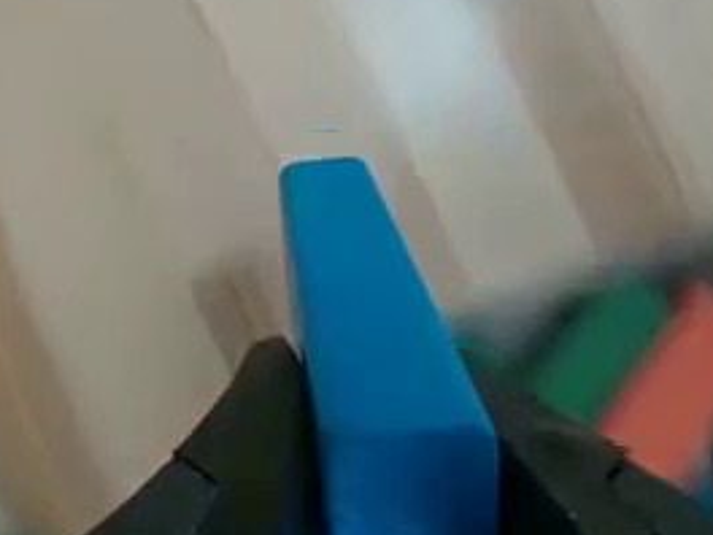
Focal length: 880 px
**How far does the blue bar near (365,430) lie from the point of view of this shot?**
7.7 cm

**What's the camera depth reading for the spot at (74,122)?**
29.1 cm

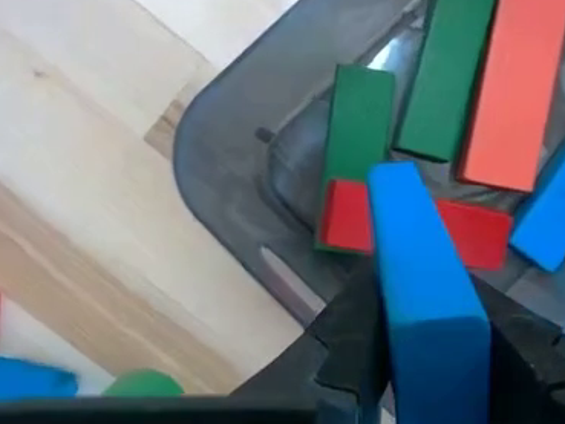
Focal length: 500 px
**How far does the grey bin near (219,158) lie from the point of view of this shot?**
22.1 cm

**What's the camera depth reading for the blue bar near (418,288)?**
8.2 cm

